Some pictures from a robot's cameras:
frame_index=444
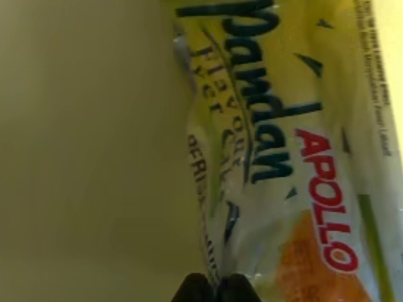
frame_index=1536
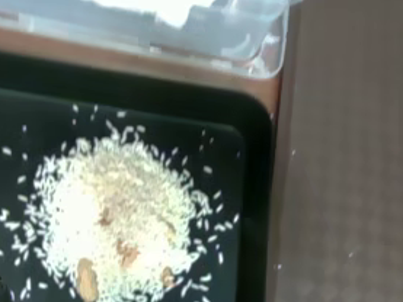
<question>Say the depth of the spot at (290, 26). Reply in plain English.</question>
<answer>The spot at (290, 26) has a depth from the camera of 41.3 centimeters.</answer>
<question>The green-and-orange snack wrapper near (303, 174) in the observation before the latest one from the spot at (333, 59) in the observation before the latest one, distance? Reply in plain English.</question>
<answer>As the crow flies, the green-and-orange snack wrapper near (303, 174) in the observation before the latest one to the spot at (333, 59) in the observation before the latest one is 2.3 centimeters.</answer>
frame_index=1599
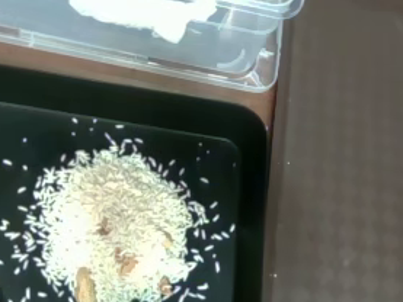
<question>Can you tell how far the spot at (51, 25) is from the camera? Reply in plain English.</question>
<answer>The distance from the camera to the spot at (51, 25) is 36.9 centimeters.</answer>
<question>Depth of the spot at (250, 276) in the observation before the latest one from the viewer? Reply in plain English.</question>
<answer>The distance between the lens and the spot at (250, 276) in the observation before the latest one is 32.1 centimeters.</answer>
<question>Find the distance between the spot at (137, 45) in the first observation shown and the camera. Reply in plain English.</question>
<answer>The spot at (137, 45) in the first observation shown appears at a camera distance of 10.0 centimeters.</answer>
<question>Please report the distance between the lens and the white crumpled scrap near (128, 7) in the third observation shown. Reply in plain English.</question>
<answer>From where the picture was taken, the white crumpled scrap near (128, 7) in the third observation shown is about 33.5 centimeters away.</answer>
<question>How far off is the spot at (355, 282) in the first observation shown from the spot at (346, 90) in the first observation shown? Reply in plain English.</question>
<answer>Measured in 3D, the distance from the spot at (346, 90) in the first observation shown to the spot at (355, 282) in the first observation shown is 3.6 centimeters.</answer>
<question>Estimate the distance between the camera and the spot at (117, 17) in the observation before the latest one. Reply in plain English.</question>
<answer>The range from the camera to the spot at (117, 17) in the observation before the latest one is 35.6 centimeters.</answer>
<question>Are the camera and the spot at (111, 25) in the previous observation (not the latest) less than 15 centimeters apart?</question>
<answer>no</answer>
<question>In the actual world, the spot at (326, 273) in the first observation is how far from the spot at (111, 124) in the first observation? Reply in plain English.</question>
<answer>As the crow flies, the spot at (326, 273) in the first observation to the spot at (111, 124) in the first observation is 5.3 centimeters.</answer>
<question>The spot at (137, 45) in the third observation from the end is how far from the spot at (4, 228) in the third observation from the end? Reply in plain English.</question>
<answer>A string stretched from the spot at (4, 228) in the third observation from the end to the spot at (137, 45) in the third observation from the end would measure 4.6 centimeters.</answer>
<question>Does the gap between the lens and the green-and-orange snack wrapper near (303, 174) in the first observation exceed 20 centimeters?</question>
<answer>no</answer>
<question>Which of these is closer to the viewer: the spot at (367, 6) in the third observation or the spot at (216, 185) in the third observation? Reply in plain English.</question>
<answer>When the spot at (367, 6) in the third observation and the spot at (216, 185) in the third observation are compared by distance to the camera, the closer is the spot at (216, 185) in the third observation.</answer>
